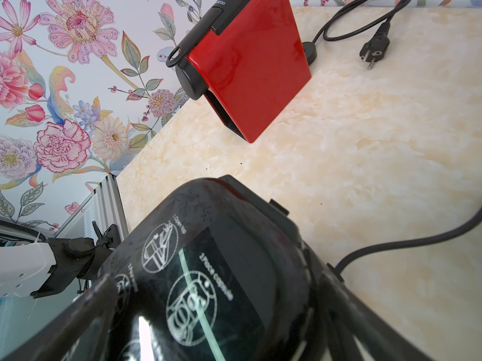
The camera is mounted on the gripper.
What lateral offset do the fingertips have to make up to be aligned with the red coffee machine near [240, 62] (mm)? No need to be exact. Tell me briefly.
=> Around 36 mm to the right.
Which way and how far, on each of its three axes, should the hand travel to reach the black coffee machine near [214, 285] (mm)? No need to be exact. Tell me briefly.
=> 1 mm to the left, 17 mm up and 11 mm back in the gripper frame.
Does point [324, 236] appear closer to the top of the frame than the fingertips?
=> Yes.
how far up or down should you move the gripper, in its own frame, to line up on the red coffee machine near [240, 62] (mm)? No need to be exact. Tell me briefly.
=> That's 92 mm up, gripper frame.
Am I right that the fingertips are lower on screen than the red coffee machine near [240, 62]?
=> Yes.
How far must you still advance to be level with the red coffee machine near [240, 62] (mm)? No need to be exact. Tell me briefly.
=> 308 mm or so.
